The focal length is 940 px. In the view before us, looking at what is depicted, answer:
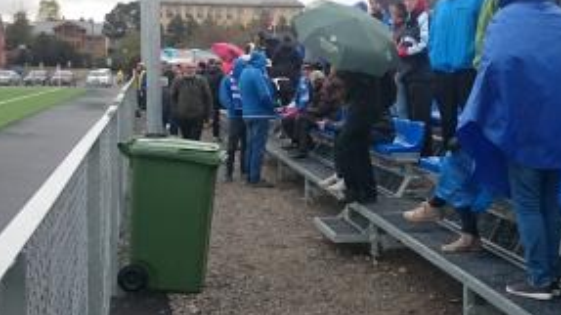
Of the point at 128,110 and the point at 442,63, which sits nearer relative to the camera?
the point at 442,63

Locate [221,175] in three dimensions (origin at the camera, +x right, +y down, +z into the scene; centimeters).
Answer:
(-95, 28, 1538)

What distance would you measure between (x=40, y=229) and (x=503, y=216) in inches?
193

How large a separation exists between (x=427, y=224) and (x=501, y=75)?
2713mm

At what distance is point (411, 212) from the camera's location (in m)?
7.94

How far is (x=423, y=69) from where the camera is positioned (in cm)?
985

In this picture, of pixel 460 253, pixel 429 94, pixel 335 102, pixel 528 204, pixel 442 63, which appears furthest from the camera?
pixel 335 102

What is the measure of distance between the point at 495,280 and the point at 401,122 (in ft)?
15.2

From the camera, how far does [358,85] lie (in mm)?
8815

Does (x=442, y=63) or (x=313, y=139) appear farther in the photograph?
(x=313, y=139)

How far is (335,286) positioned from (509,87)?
9.78 feet

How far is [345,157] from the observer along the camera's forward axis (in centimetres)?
885

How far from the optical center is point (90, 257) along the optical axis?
4.69 meters

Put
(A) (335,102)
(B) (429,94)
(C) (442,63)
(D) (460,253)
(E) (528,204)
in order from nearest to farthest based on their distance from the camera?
(E) (528,204) < (D) (460,253) < (C) (442,63) < (B) (429,94) < (A) (335,102)

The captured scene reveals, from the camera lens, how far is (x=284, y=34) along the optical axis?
17508mm

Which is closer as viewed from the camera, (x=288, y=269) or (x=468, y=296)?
(x=468, y=296)

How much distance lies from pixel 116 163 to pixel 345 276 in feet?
7.58

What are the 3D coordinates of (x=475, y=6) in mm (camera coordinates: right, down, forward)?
(1632, -1258, 7691)

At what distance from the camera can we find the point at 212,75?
21.6 meters

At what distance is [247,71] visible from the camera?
13666 millimetres

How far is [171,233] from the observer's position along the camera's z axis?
709 cm

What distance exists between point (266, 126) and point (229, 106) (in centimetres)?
83

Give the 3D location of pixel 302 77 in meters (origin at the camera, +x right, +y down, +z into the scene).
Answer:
(0.34, -1.27, 14.80)
